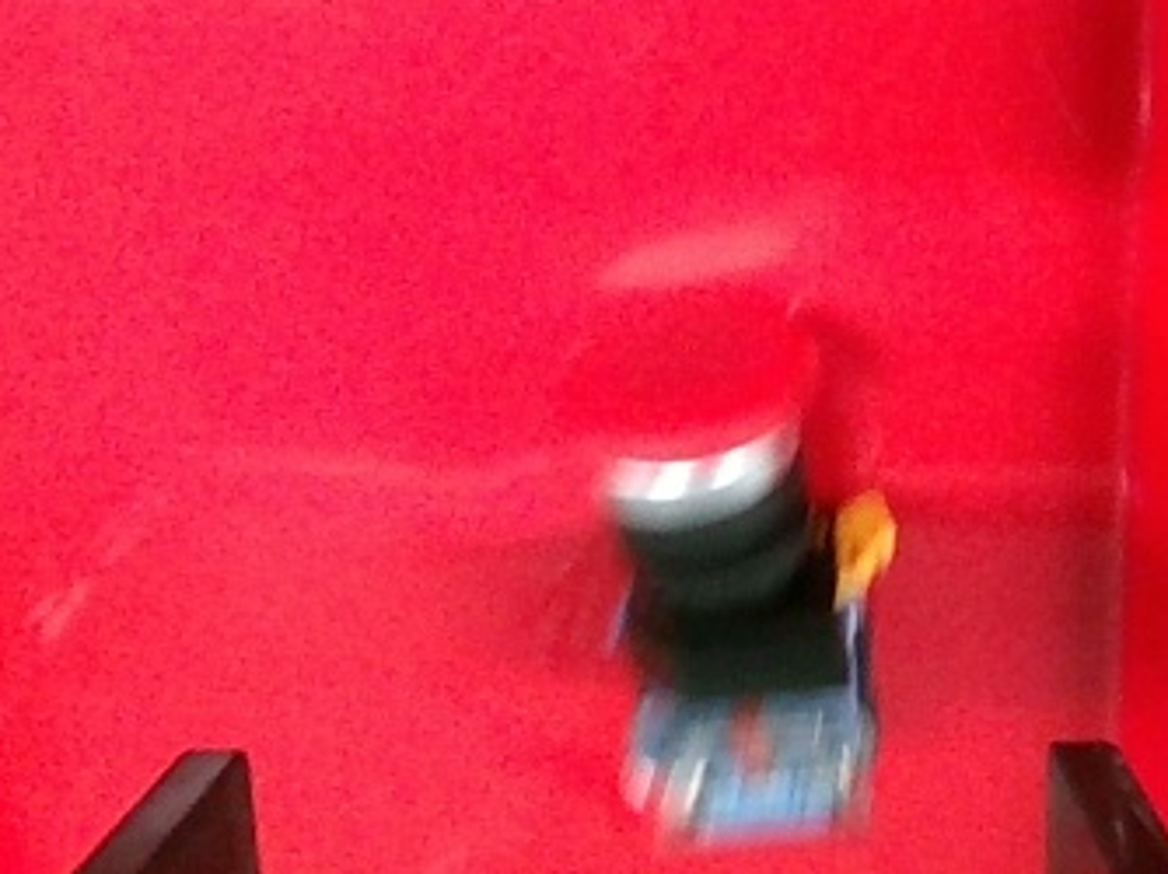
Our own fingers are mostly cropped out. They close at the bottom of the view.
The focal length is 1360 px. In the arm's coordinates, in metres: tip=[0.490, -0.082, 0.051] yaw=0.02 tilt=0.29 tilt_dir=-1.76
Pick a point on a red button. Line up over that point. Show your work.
Red button: at (715, 522)
Going straight down, the gripper lands at: (680, 687)
Gap right in the picture ≈ 0.006 m
Gap up in the picture ≈ 0.027 m
Picture right, in the arm's axes = (cos(yaw), sin(yaw)) = (cos(0.02), sin(0.02)) = (1.000, 0.020)
Picture up, in the arm's axes = (-sin(yaw), cos(yaw)) = (-0.020, 1.000)
Move = gap right · picture right + gap up · picture up = 0.006 · (1.000, 0.020) + 0.027 · (-0.020, 1.000) = (0.005, 0.027) m
Target = tip + move = (0.490, -0.082) + (0.005, 0.027) = (0.495, -0.055) m
Length of the move = √(0.005² + 0.027²) = 0.027 m
Lined up to begin with (within 0.02 m)? 0.027 ≥ 0.02, so no
